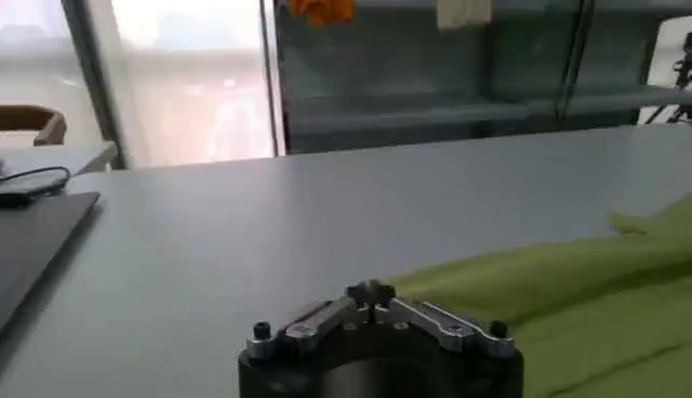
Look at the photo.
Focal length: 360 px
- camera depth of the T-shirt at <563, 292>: 26.0 centimetres.
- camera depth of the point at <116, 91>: 149.2 centimetres.
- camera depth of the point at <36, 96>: 144.8 centimetres.
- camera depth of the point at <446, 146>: 63.9 centimetres.
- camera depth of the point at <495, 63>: 153.8 centimetres.
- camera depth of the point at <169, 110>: 156.4 centimetres.
